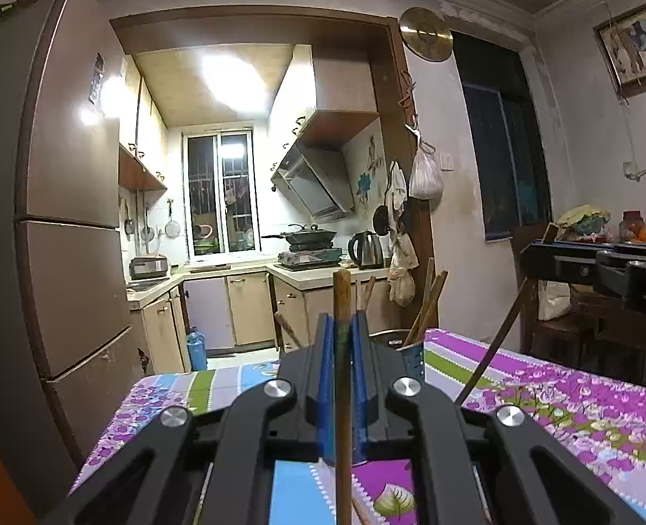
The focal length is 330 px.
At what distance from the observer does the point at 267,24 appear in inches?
52.10

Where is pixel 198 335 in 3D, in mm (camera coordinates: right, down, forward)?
(-1050, 622, 2638)

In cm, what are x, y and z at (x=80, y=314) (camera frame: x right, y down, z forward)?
(-63.6, 14.5, 69.3)

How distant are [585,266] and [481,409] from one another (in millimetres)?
376

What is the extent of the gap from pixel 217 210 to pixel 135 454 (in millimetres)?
3608

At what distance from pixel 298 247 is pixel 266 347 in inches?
47.09

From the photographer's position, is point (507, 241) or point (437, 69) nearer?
point (437, 69)

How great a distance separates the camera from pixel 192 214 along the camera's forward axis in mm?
3359

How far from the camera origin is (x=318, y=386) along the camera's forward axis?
0.084 metres

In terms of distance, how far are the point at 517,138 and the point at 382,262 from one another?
1253 mm

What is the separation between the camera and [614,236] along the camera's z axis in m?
1.462

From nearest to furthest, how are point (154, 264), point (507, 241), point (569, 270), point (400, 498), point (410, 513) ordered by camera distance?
point (569, 270) → point (410, 513) → point (400, 498) → point (507, 241) → point (154, 264)

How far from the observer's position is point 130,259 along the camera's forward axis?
2.766m

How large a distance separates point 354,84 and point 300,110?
402 mm

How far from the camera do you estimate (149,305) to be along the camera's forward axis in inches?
63.07

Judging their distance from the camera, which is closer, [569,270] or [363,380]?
[363,380]

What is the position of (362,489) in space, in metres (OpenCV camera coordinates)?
(0.039, 0.250, 0.302)

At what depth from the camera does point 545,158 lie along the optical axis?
1917 millimetres

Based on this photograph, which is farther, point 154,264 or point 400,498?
point 154,264

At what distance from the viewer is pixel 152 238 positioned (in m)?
3.120

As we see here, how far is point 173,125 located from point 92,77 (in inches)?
105.49

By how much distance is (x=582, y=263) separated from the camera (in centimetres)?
12.1

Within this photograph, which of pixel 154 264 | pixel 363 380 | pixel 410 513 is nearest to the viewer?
pixel 363 380
